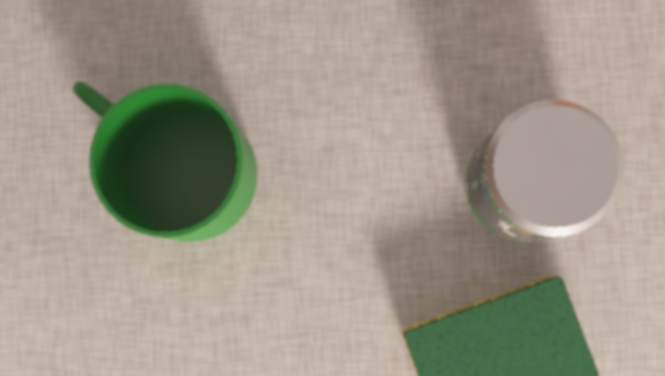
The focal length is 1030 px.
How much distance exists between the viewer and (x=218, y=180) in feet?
2.185

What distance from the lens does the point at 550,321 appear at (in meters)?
0.626

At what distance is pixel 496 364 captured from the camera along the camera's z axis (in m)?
0.624

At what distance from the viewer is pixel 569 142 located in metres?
0.557

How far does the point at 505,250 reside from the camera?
2.173ft

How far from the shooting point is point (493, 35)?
674 mm
